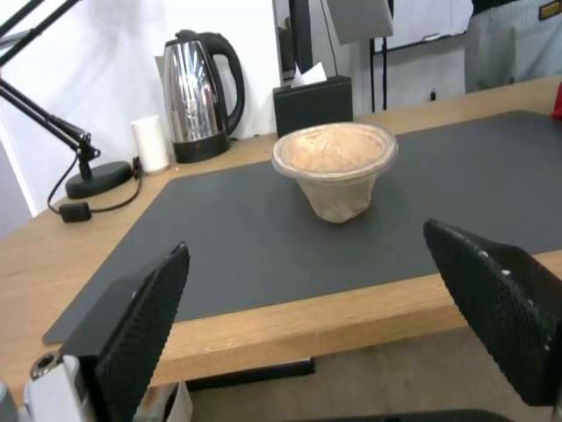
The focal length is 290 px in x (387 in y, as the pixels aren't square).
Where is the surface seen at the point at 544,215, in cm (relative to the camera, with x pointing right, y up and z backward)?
(26.8, 0.0, -28.7)

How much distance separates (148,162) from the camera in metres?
0.683

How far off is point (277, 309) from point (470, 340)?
1.234 meters

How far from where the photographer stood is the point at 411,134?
1.974ft

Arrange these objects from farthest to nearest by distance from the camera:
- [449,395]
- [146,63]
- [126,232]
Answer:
[449,395] > [146,63] > [126,232]

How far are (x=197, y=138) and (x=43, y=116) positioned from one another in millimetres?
330

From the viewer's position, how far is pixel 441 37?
252.4cm

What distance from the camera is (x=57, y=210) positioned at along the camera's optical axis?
582 mm

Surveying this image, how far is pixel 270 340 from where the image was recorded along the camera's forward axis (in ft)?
0.743

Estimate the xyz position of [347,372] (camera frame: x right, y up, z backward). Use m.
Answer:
(0.264, -0.460, -1.114)

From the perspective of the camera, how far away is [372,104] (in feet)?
9.231

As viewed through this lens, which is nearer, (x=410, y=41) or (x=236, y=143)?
(x=236, y=143)

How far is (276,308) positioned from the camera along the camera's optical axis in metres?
0.254

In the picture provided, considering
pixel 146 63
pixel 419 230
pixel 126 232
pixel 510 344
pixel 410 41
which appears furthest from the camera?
pixel 410 41

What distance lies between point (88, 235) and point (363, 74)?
2.772 metres

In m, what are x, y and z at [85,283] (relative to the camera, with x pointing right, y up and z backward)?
(-0.234, -0.061, -0.342)

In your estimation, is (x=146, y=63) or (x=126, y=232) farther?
(x=146, y=63)

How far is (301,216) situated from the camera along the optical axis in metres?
0.385

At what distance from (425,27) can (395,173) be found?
8.626ft

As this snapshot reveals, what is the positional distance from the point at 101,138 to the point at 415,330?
0.923 metres

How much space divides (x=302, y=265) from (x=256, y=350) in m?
0.092

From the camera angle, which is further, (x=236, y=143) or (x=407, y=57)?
(x=407, y=57)

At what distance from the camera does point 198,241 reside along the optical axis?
0.378 metres
